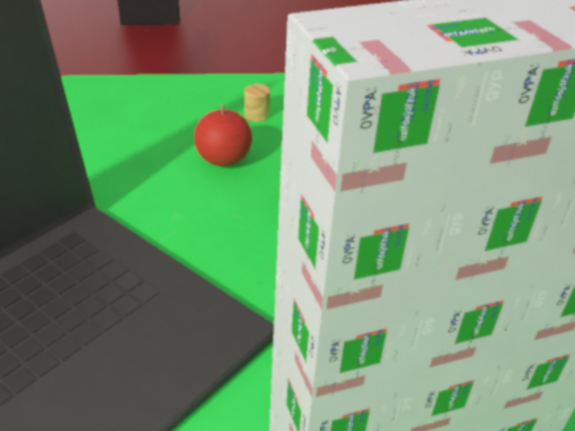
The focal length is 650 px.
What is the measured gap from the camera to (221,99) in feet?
2.560

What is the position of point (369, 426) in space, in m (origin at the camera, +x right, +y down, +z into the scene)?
(0.042, 0.109, 0.332)

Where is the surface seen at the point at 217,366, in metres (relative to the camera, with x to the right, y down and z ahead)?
(-0.050, 0.107, 0.452)

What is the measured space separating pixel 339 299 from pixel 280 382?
110 millimetres

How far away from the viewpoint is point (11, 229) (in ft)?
1.727

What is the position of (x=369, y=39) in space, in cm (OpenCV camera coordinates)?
(2.7, -5.9, 22.2)

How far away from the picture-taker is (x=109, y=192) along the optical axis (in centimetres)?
62.7

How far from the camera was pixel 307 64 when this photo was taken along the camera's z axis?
22.8cm

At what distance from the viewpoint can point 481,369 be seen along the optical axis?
0.334 metres

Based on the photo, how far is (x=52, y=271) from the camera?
0.518 m

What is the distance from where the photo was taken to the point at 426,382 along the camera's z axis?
1.064ft

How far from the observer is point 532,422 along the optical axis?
0.394m

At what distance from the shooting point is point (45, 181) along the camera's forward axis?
0.539m

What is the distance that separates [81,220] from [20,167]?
78 mm
